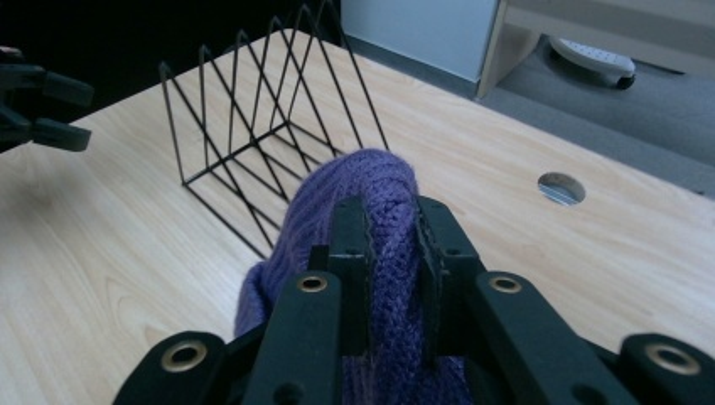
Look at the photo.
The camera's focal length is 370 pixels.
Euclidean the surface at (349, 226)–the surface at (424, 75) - 66 in
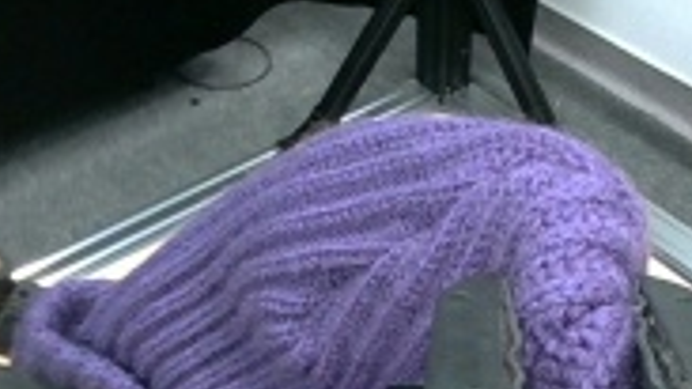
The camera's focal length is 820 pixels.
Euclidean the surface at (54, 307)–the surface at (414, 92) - 58 in
